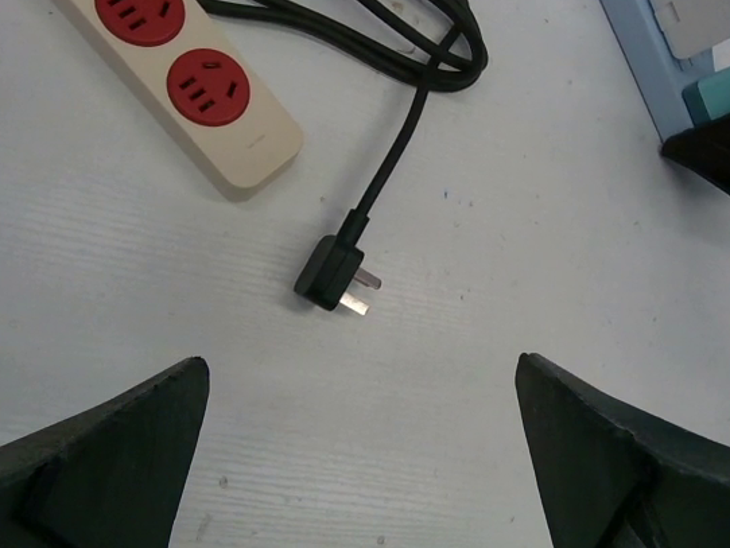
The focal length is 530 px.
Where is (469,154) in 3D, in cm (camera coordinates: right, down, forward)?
(6.5, -7.5, 32.4)

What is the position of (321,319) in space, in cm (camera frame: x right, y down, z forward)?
(-2.3, 2.4, 28.2)

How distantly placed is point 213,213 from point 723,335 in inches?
15.03

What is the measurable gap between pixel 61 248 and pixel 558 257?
28.2 centimetres

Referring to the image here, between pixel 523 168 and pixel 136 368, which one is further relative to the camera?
pixel 523 168

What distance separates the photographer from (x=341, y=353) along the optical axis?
0.28 m

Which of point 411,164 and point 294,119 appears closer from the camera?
point 294,119

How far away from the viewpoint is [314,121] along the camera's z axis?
11.50 inches

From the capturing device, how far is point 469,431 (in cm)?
30.6

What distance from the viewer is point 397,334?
0.972 ft

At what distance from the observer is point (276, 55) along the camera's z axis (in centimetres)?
28.9

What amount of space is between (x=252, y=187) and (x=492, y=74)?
0.18 meters

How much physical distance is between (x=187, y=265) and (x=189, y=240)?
0.01 m

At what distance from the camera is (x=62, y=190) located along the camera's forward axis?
0.814ft

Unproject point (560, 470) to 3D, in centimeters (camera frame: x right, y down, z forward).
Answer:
(4.2, 4.2, 11.0)

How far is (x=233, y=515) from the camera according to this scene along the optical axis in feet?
0.85

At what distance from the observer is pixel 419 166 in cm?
31.1

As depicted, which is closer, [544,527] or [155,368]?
[155,368]

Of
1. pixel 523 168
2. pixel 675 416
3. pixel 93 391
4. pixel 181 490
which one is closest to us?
pixel 181 490

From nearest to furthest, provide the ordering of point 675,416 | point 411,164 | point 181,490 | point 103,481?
1. point 103,481
2. point 181,490
3. point 411,164
4. point 675,416

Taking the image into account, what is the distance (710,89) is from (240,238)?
0.33 m

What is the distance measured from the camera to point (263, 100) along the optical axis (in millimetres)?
257

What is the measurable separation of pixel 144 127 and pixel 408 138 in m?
0.14
